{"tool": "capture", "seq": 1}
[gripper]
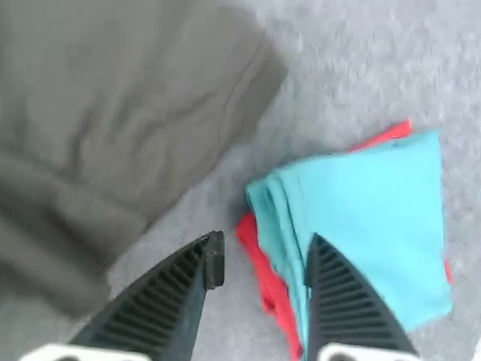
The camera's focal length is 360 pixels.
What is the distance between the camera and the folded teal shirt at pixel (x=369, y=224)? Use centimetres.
25.8 centimeters

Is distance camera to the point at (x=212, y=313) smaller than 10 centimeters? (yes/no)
no

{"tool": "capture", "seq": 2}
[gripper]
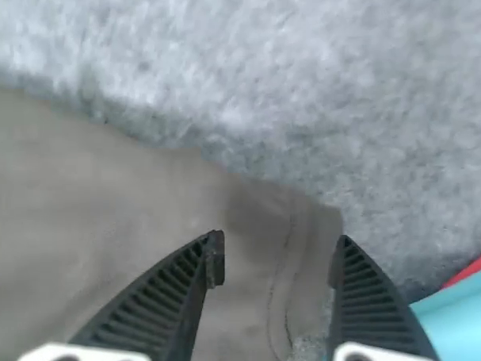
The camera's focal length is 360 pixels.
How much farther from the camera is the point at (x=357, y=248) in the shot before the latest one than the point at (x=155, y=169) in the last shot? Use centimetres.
10.0 centimeters

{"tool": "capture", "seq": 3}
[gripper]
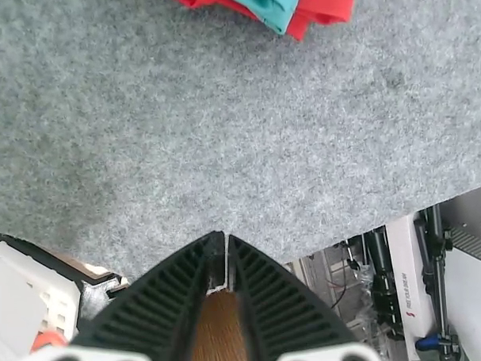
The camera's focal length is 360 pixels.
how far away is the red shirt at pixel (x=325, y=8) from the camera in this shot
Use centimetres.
18.1 centimeters

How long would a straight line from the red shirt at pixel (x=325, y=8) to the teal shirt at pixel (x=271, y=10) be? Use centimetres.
4.2 centimeters

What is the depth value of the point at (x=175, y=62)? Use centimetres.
20.3 centimeters

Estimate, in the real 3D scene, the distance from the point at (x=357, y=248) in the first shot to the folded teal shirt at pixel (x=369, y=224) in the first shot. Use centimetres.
2.0 centimeters

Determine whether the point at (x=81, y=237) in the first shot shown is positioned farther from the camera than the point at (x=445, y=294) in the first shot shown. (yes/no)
no

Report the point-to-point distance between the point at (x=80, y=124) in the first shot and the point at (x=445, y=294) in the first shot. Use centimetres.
29.8 centimeters

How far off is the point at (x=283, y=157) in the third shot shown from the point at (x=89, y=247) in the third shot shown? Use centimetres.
13.3 centimeters

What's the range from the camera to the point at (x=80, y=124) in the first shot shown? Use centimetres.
19.3 centimeters

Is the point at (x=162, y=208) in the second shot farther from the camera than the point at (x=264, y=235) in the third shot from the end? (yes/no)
no

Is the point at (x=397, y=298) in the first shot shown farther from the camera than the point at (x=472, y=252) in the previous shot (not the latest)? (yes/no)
yes

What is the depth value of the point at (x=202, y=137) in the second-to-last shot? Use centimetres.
15.1 centimeters

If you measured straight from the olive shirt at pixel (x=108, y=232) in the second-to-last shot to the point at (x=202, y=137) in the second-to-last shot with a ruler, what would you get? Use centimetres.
5.9 centimeters

